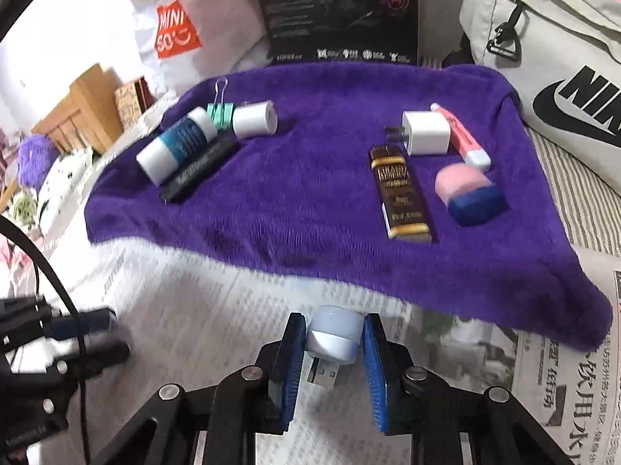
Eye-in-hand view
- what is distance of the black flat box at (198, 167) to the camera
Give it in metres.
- 0.191 m
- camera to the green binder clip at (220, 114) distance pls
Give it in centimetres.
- 23.2 cm
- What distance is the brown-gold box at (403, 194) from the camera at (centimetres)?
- 15.0 cm
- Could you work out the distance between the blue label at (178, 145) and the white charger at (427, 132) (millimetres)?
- 199 mm
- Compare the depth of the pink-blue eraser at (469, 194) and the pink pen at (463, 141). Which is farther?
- The pink pen
